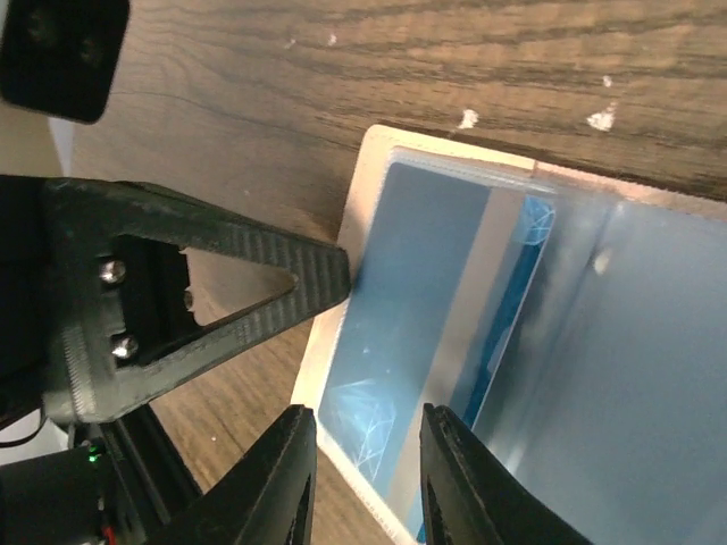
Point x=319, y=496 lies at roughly 0.157 m from the camera.
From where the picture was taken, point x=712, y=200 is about 0.079 m away.
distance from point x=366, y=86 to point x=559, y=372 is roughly 0.103 m
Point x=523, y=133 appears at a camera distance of 0.105 m.
